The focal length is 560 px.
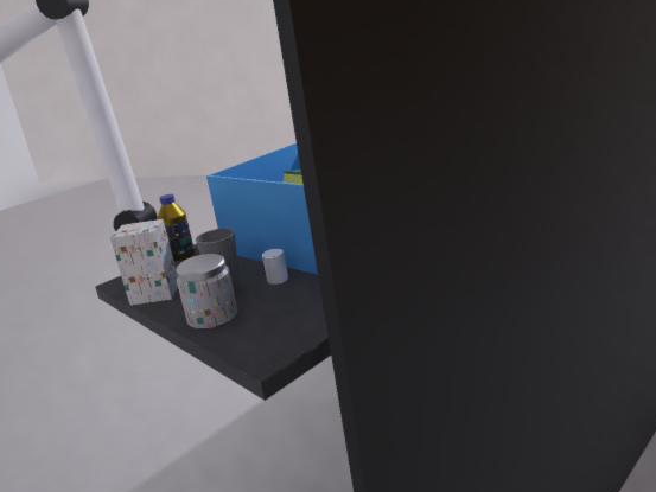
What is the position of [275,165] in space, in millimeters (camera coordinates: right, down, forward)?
(-120, -184, 1259)

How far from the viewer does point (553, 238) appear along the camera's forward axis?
0.853 m

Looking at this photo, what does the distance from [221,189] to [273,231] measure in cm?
15.1

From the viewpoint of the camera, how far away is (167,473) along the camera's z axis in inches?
62.27

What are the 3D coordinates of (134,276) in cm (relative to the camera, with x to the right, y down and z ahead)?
(-34.5, 5.4, 98.3)

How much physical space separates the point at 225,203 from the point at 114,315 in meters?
1.682

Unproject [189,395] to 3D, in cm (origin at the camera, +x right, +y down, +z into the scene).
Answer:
(-47.4, 50.7, 190.6)

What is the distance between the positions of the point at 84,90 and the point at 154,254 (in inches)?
12.48

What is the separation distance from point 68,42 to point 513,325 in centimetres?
85.9

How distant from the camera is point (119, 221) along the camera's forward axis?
1046 mm

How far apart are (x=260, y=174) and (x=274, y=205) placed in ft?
0.755

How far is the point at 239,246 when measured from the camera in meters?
1.139

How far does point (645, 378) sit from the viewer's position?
4.395 feet

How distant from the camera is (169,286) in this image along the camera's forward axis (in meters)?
0.997

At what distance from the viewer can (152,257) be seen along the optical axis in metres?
0.971

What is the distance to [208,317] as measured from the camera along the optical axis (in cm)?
86.8

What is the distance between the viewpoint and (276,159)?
125.9 cm

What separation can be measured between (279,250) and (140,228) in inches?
9.83
